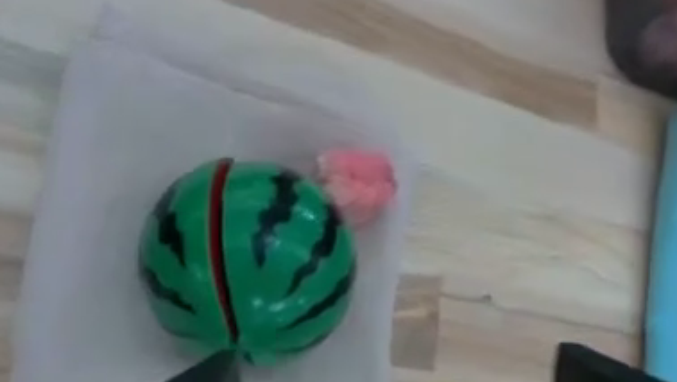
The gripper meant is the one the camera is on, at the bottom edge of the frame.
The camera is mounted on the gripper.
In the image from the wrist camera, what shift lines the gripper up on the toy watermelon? 0.034 m left and 0.009 m up
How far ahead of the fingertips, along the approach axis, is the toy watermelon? 0.043 m
